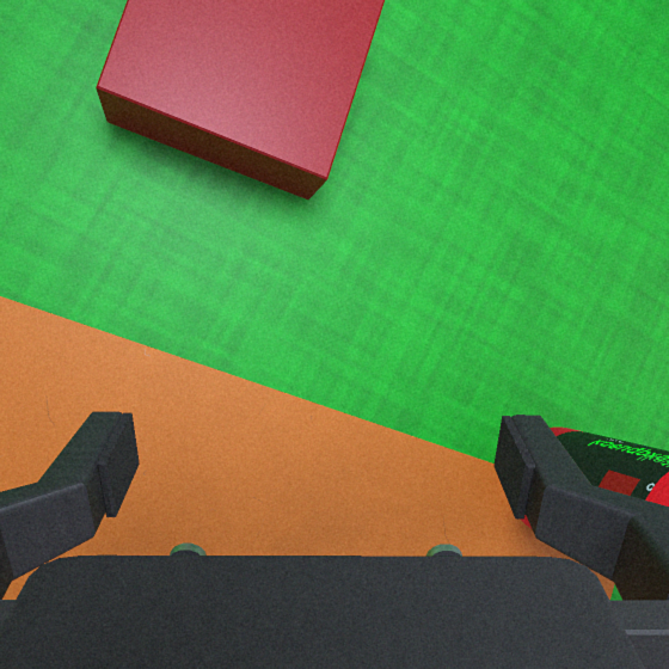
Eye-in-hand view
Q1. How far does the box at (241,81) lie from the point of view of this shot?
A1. Roughly 23.5 cm.

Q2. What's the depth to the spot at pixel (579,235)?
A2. Roughly 31.7 cm.

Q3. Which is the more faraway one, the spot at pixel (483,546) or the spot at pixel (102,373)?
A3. The spot at pixel (483,546).

